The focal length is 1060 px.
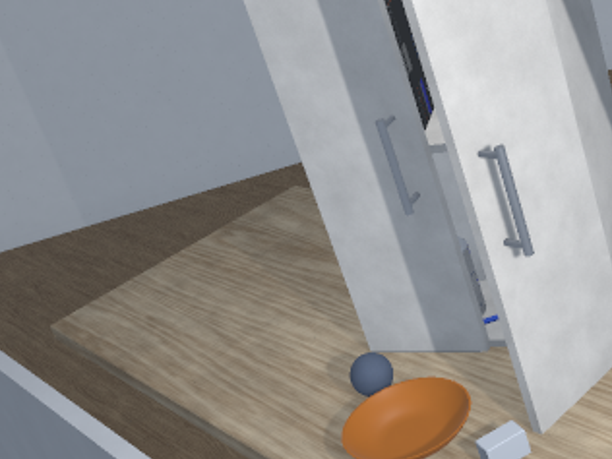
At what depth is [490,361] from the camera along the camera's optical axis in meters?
1.364

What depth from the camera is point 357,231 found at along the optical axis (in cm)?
138.7

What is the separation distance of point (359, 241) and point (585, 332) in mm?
330

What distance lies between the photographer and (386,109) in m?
1.268

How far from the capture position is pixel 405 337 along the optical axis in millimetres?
1440

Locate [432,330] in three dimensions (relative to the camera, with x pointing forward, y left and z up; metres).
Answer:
(1.409, -0.169, -0.135)

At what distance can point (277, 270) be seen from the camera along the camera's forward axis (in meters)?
1.846

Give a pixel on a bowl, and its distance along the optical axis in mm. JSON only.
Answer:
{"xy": [407, 421], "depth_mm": 1304}

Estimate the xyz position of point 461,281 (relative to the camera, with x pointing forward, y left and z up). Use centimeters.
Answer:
(134.3, -19.9, -6.7)

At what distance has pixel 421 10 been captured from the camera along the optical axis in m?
1.002

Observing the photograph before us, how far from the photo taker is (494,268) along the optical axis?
1.108 metres

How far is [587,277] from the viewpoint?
3.949 feet

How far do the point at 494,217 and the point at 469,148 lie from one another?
0.085m
